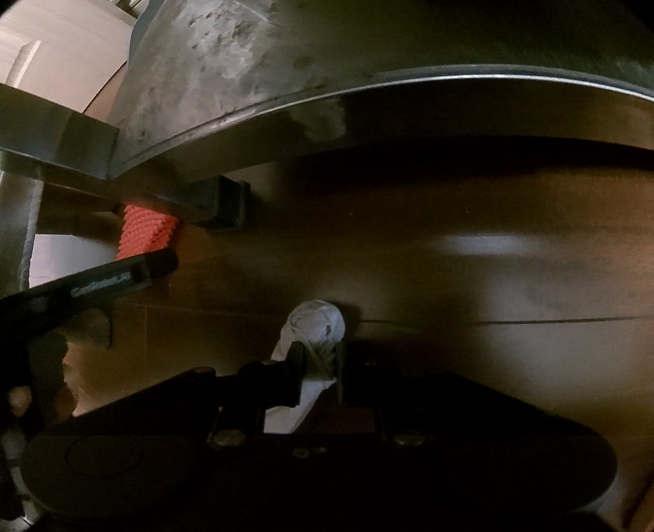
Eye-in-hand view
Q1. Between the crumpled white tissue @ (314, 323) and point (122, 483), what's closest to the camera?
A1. Point (122, 483) is closer.

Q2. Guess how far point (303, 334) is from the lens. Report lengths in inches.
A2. Close to 5.2 inches.

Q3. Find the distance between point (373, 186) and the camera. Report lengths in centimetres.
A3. Close to 16.1 centimetres.

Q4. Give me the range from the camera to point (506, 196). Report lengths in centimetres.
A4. I'd say 13.0 centimetres.

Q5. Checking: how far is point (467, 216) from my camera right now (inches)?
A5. I'd estimate 5.5 inches.

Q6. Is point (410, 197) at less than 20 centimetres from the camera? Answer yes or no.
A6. yes

